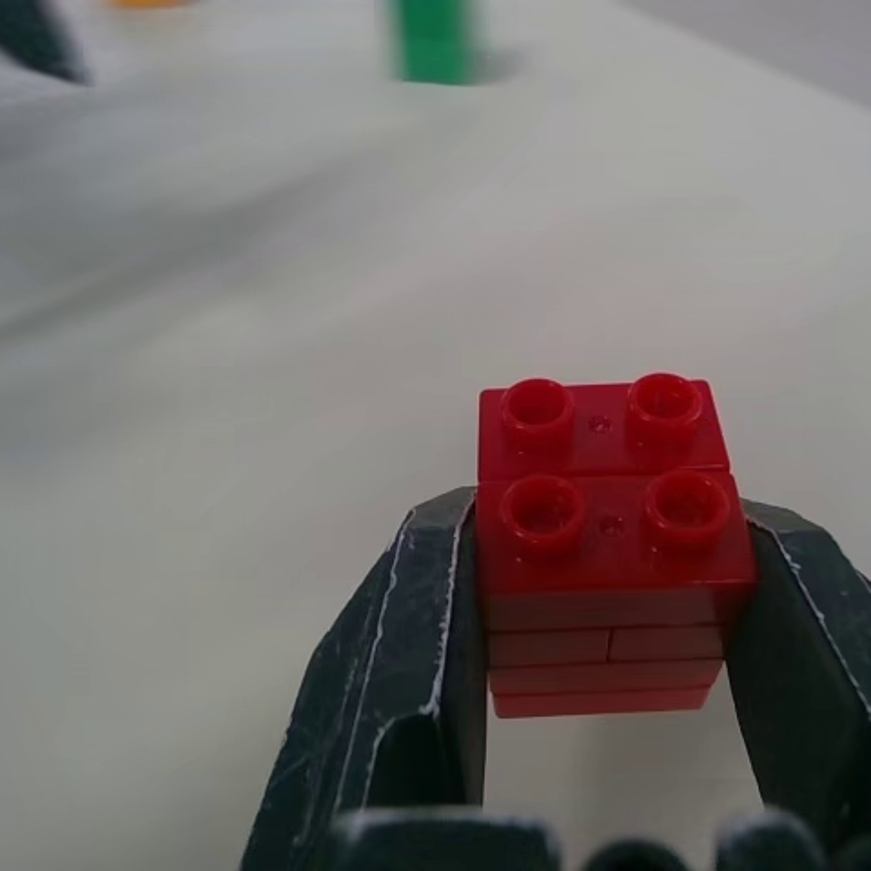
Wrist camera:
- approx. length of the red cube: 44 millimetres
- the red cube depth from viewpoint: 77 millimetres
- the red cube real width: 29 millimetres
